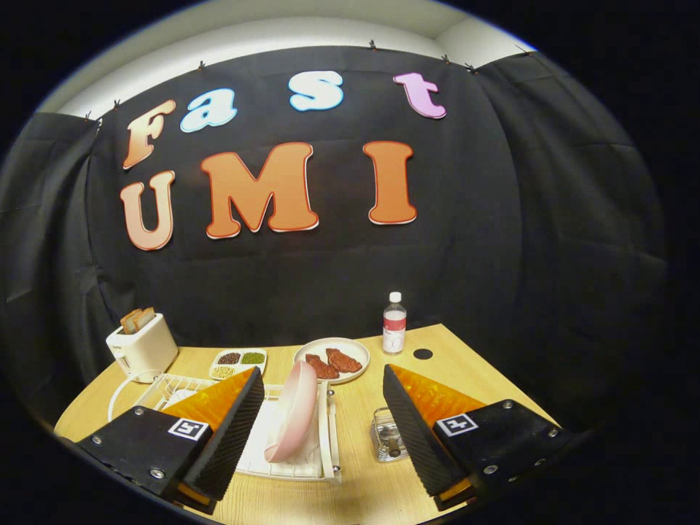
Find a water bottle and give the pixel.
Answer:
(394,324)

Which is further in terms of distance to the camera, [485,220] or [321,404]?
[485,220]

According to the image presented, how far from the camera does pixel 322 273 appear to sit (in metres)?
0.706

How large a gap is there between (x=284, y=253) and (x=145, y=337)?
476mm

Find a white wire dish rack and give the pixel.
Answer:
(324,445)

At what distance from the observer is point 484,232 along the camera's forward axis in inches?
28.62

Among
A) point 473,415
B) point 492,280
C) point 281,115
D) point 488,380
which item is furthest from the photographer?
point 492,280

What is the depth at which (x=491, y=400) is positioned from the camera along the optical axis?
1.127 ft

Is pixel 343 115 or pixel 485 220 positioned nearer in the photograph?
pixel 343 115

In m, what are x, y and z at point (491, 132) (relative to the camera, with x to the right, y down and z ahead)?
(0.547, -0.551, 0.635)

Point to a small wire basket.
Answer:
(388, 436)

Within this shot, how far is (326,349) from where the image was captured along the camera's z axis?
1.995ft

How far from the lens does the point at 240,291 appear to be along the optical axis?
2.234 ft

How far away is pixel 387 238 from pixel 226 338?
2.158 feet

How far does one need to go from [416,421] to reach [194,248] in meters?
0.768

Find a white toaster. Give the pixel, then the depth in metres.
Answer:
[142,345], 0.370 metres

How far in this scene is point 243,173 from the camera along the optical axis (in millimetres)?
607

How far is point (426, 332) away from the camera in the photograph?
0.709 metres

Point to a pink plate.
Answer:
[294,411]

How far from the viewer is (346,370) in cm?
50.7

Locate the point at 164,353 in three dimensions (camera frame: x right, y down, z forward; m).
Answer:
(-0.498, 0.284, 0.459)

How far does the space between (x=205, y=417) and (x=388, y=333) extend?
0.548m
